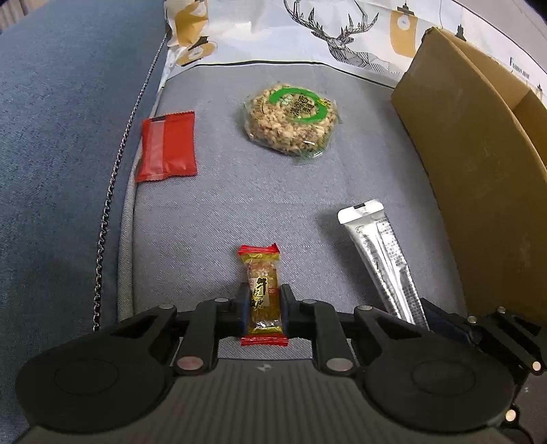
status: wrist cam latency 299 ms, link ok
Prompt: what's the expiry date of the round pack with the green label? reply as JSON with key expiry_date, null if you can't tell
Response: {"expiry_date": null}

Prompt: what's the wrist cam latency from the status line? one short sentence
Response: The wrist cam latency is 299 ms.

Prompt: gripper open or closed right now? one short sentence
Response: The gripper is open.

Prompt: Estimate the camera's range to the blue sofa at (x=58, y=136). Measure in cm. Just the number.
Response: 9.6

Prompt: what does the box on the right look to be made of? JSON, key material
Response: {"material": "cardboard"}

